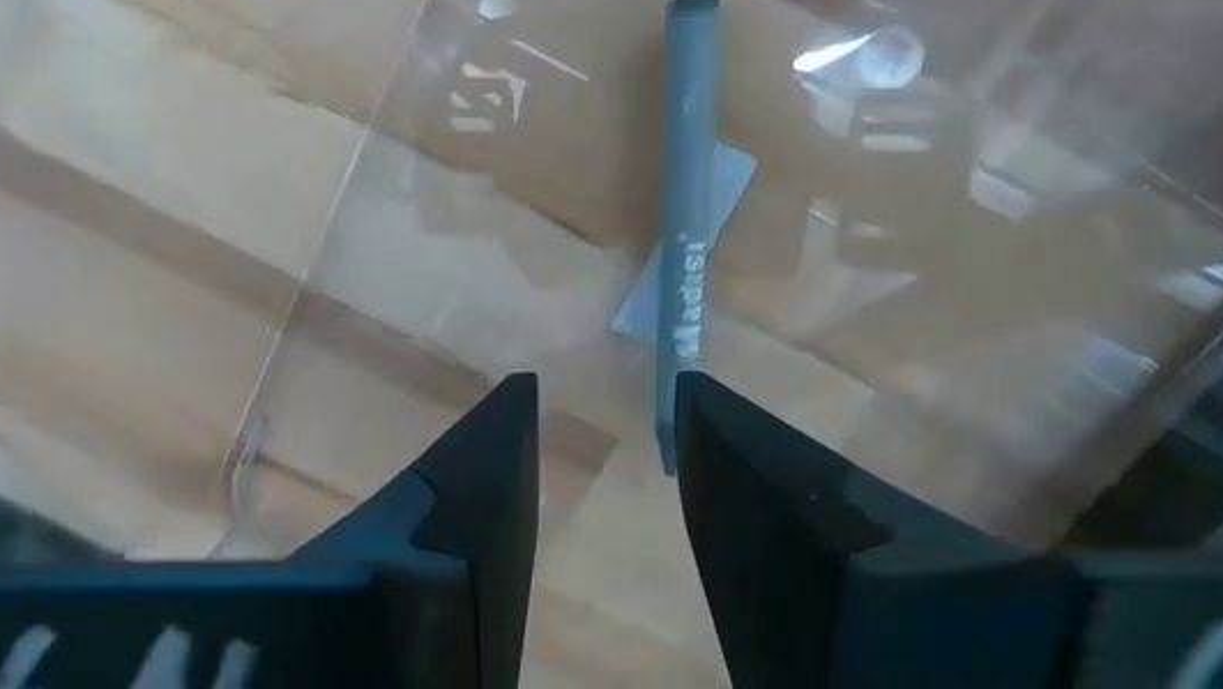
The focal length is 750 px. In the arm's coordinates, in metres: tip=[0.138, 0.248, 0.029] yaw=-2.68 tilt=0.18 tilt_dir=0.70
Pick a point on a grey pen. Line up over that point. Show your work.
Grey pen: at (692, 28)
Going straight down, the gripper lands at: (633, 295)
Gap right in the image ≈ 0.008 m
Gap up in the image ≈ 0.049 m
Image right, in the arm's axes = (cos(yaw), sin(yaw)) = (cos(-2.68), sin(-2.68)) = (-0.895, -0.445)
Image up, in the arm's axes = (-sin(yaw), cos(yaw)) = (0.445, -0.895)
Move = gap right * image right + gap up * image up = 0.008 * (-0.895, -0.445) + 0.049 * (0.445, -0.895) = (0.015, -0.047) m
New position = tip + move = (0.138, 0.248) + (0.015, -0.047) = (0.153, 0.201) m
Length of the move = sqrt(0.015^2 + (-0.047)^2) = 0.049 m
Lined up to begin with (within 0.02 m)? 0.049 >= 0.02, so no
